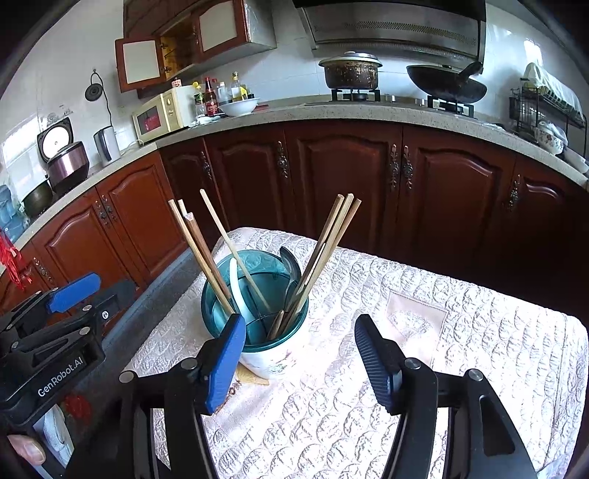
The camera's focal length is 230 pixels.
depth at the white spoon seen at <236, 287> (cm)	26.5
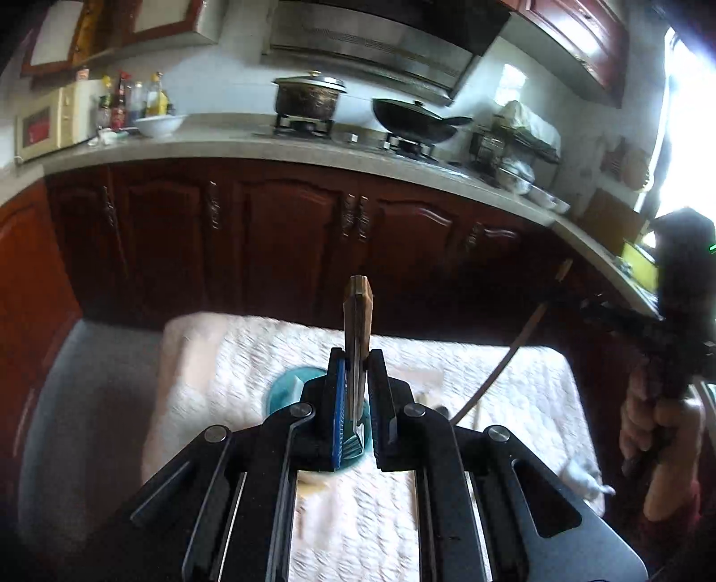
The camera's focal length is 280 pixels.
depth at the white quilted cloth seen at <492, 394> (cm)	48.0
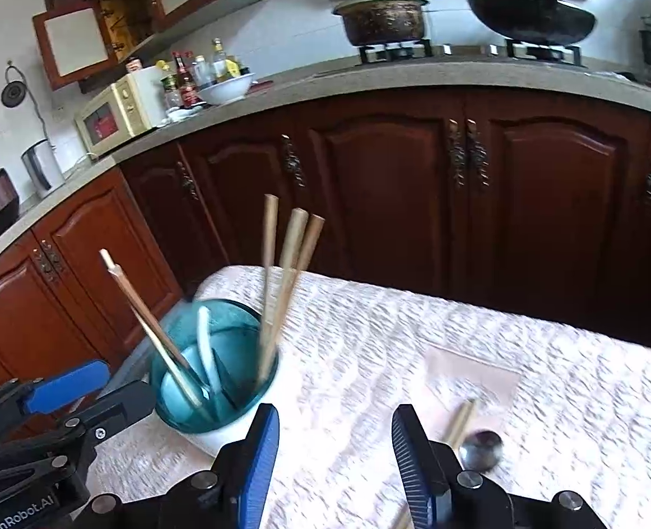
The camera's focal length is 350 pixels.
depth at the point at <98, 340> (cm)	110.4
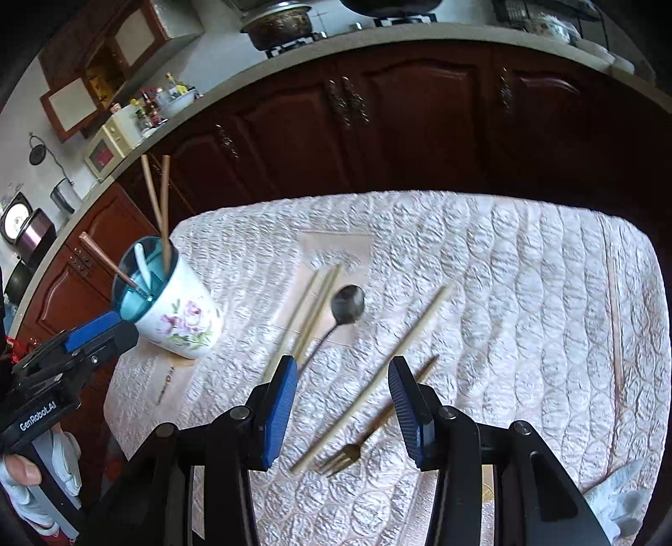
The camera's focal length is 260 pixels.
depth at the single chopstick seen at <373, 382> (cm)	22.5
